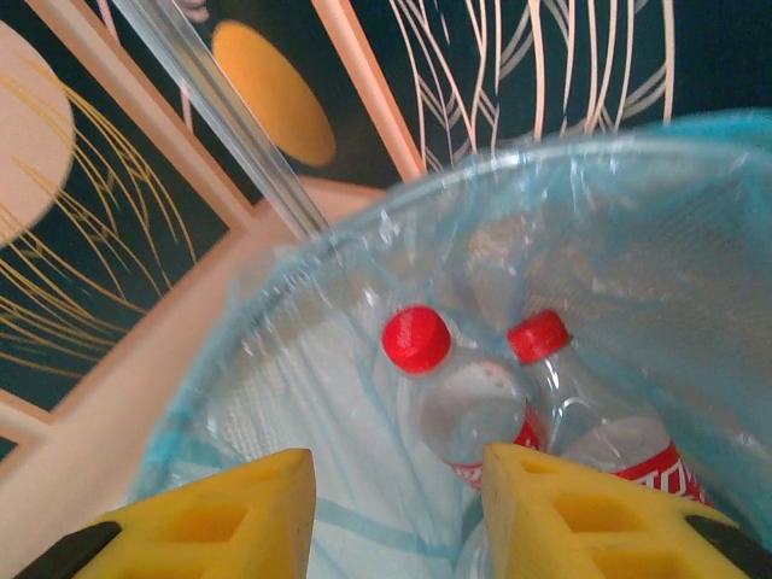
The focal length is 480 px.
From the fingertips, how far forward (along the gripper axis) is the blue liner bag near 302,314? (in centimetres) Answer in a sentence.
The forward offset of the blue liner bag near 302,314 from the gripper's fingertips along the gripper's pointing direction is 12.5 centimetres.

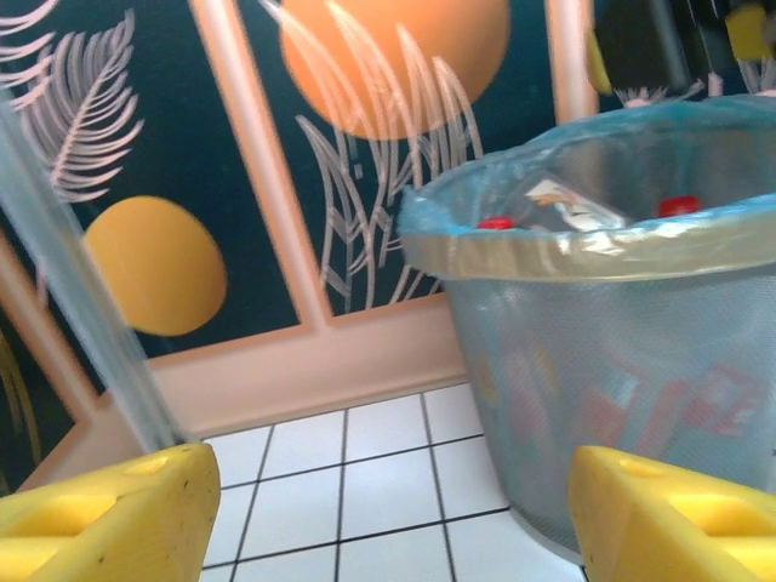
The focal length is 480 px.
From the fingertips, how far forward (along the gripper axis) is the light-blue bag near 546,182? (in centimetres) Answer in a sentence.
The forward offset of the light-blue bag near 546,182 from the gripper's fingertips along the gripper's pointing direction is 33.1 centimetres.

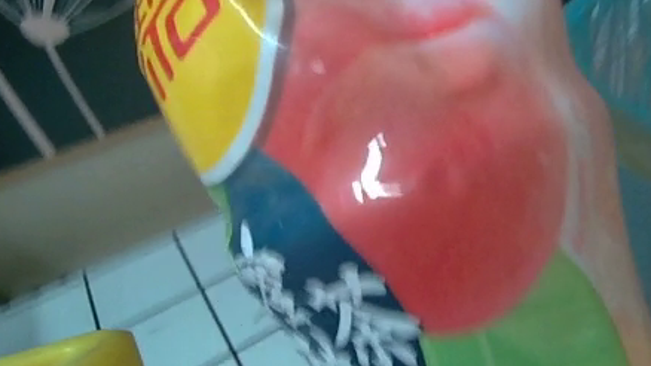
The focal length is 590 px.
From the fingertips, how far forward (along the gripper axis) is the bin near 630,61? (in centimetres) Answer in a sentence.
The forward offset of the bin near 630,61 from the gripper's fingertips along the gripper's pointing direction is 34.7 centimetres.

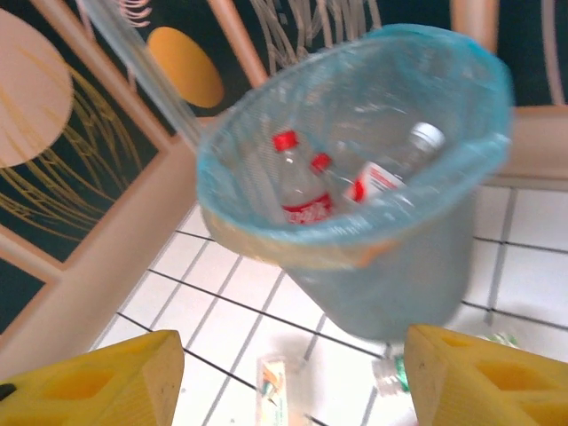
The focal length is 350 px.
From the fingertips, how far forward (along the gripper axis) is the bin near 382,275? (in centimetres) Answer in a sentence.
The forward offset of the bin near 382,275 from the gripper's fingertips along the gripper's pointing direction is 17.7 centimetres.

